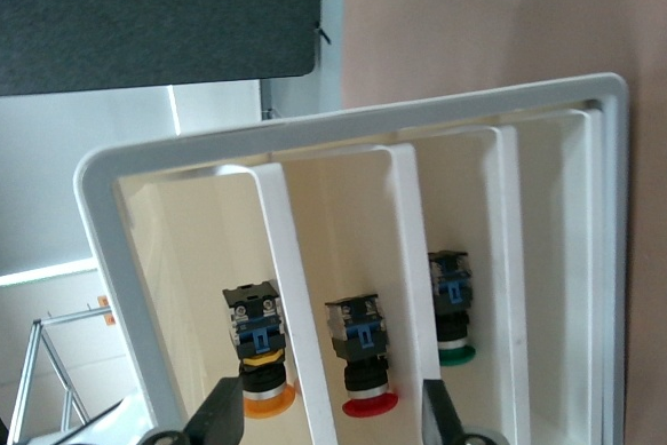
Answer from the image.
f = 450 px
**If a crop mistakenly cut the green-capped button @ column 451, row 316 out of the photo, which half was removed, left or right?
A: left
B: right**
B

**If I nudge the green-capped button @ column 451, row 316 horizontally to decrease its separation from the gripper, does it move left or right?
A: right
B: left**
B

